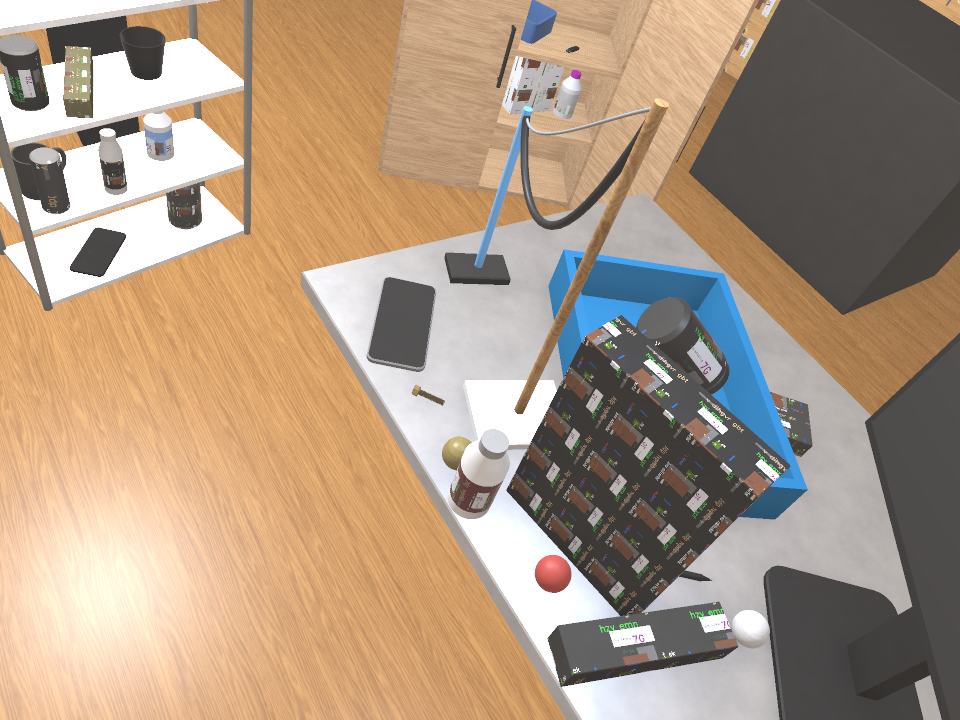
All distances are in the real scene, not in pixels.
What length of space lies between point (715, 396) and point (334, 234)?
130.3 centimetres

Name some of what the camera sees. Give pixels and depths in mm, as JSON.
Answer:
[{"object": "bottle", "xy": [479, 475], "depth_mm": 781}, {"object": "ball", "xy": [553, 573], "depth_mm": 784}]

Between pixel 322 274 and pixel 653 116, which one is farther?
pixel 322 274

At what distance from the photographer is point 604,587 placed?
2.661 feet

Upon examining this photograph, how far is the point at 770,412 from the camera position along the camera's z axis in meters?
0.965

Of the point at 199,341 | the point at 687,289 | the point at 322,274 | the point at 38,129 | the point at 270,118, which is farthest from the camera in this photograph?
the point at 270,118

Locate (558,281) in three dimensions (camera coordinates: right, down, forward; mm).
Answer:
(116, -116, 1092)

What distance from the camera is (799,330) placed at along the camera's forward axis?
2275mm

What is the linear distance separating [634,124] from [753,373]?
1245mm

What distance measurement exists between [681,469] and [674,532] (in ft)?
0.248

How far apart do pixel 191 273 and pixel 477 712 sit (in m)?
1.219

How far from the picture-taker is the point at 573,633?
0.746 metres

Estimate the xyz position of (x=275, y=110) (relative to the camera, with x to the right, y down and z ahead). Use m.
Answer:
(-0.653, -0.797, 2.369)

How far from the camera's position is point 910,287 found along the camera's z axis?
2581mm

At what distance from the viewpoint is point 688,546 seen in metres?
0.687

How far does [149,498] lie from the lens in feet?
4.736

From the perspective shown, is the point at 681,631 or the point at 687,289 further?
the point at 687,289

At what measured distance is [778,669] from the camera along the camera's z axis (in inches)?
31.68
